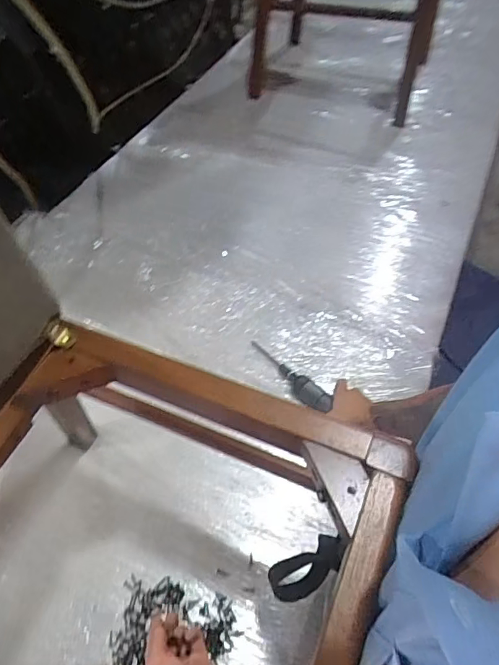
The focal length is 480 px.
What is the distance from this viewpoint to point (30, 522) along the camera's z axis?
75.0cm

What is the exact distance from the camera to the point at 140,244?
1141mm

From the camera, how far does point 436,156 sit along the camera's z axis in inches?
54.31

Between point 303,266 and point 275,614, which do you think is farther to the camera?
point 303,266

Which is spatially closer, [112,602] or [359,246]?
[112,602]

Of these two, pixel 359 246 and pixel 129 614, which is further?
pixel 359 246

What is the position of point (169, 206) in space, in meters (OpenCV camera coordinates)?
(-0.208, -0.326, 1.248)

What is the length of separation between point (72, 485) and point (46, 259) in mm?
548

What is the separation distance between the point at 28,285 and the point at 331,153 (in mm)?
1130

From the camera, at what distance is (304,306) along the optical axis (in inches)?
39.51

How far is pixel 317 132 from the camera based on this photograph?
141.8 cm

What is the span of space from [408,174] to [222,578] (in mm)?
1103

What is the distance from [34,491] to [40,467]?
0.04m

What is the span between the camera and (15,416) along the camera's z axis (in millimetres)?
435

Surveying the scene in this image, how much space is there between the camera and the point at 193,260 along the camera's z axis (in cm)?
109.8

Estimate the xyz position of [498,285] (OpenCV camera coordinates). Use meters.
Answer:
(1.064, -0.200, 2.063)

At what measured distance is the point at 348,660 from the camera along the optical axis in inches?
12.52

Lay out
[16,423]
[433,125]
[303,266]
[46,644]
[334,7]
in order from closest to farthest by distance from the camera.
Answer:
[16,423], [46,644], [303,266], [334,7], [433,125]

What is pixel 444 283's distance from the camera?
43.61 inches

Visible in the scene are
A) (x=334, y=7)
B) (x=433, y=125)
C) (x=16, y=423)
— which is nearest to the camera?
(x=16, y=423)

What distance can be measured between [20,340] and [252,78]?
1.34 metres

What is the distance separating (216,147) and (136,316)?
0.65 metres

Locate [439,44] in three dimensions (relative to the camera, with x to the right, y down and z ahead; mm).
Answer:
(664, -1003, 1680)
